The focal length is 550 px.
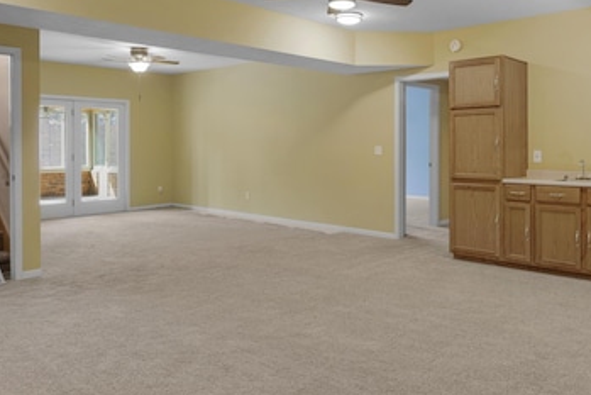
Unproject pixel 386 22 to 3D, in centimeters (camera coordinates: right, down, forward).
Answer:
(106, -202, 611)

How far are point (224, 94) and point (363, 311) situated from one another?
21.3 ft

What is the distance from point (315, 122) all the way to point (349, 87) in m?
0.83

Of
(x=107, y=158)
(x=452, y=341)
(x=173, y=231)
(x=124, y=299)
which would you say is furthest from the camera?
(x=107, y=158)

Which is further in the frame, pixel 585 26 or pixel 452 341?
pixel 585 26

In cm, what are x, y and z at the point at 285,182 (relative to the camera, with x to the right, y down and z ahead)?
(-14, -26, 883)

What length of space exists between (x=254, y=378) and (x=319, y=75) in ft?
18.8

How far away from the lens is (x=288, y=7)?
554 cm

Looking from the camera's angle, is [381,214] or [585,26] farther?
[381,214]

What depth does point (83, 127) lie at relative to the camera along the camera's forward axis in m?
10.2

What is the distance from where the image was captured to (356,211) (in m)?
7.80

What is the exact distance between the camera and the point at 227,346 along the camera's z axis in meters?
3.64

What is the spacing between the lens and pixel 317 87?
816 cm

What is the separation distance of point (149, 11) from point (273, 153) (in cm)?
447

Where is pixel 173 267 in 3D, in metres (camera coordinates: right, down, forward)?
(-1.23, 0.69, 5.91)

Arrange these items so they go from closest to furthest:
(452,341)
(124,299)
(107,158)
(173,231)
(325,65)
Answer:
1. (452,341)
2. (124,299)
3. (325,65)
4. (173,231)
5. (107,158)

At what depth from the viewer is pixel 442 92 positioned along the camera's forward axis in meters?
8.44

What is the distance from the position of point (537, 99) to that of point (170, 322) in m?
4.35

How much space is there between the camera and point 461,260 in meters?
5.97

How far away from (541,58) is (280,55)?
113 inches

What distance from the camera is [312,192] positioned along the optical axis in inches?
331

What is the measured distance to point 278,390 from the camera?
118 inches

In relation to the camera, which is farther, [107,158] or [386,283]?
[107,158]
